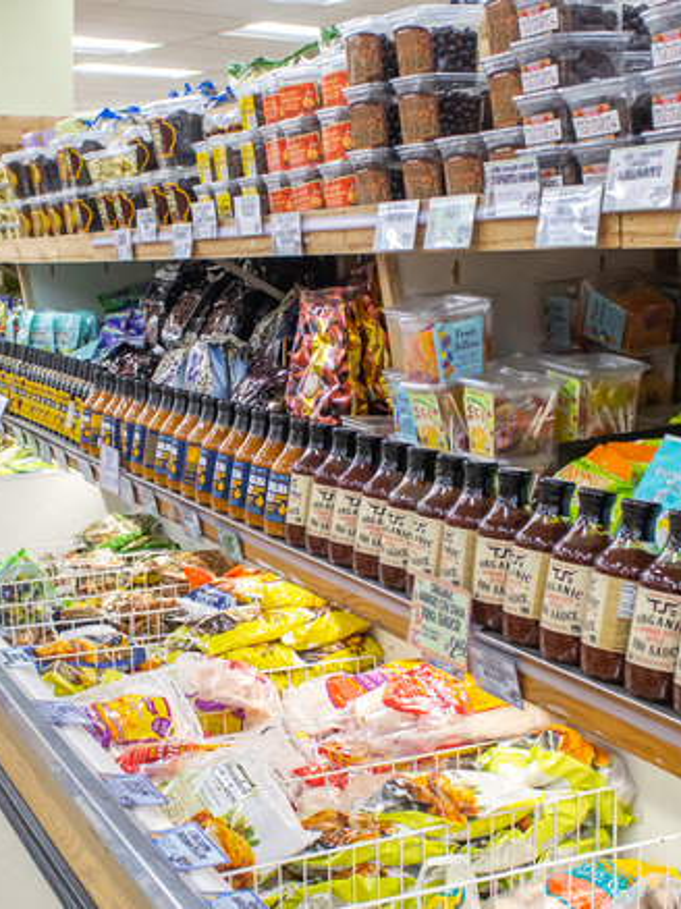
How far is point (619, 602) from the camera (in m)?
1.282
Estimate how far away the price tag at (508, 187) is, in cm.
154.0
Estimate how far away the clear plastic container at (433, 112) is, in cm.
173.1
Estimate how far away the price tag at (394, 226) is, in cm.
176.1
